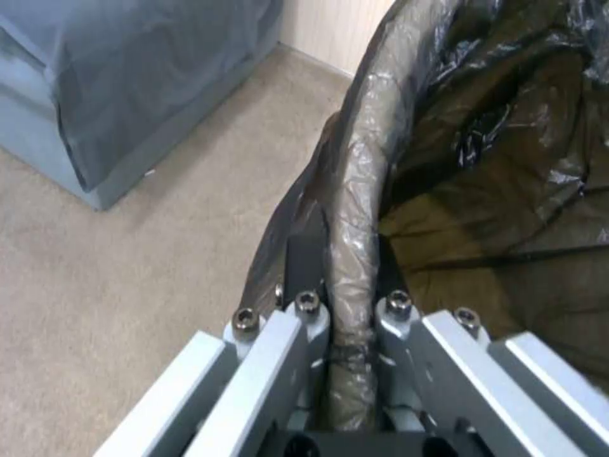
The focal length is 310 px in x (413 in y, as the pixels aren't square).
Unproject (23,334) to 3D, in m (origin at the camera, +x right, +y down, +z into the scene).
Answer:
(-0.433, 0.122, 0.473)

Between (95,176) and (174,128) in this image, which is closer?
(95,176)

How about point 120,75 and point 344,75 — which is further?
point 344,75

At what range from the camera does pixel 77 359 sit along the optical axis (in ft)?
1.54

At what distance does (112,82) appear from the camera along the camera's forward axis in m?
0.47

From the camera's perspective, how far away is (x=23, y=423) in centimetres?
41.7

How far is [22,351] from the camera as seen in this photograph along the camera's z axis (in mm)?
461

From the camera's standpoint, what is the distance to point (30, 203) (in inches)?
23.36

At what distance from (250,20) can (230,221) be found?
392mm

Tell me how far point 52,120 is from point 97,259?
7.36 inches

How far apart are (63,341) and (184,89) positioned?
399mm

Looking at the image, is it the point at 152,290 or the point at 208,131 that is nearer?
the point at 152,290

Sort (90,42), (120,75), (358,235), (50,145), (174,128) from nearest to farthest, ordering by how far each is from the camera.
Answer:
1. (358,235)
2. (90,42)
3. (120,75)
4. (50,145)
5. (174,128)

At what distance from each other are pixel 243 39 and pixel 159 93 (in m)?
0.28

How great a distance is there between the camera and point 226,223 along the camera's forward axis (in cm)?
65.3

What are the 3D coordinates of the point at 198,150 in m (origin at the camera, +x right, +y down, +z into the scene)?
(-0.256, -0.146, 0.752)

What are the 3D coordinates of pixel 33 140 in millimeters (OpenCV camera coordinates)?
(-500, -124, 566)

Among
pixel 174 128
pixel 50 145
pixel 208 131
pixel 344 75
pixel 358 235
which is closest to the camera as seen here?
pixel 358 235

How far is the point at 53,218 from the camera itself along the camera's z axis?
0.58 m

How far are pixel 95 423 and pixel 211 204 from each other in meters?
0.36

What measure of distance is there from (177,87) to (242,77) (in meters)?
0.34

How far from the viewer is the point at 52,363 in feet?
1.51

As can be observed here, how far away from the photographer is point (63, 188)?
62.1 centimetres
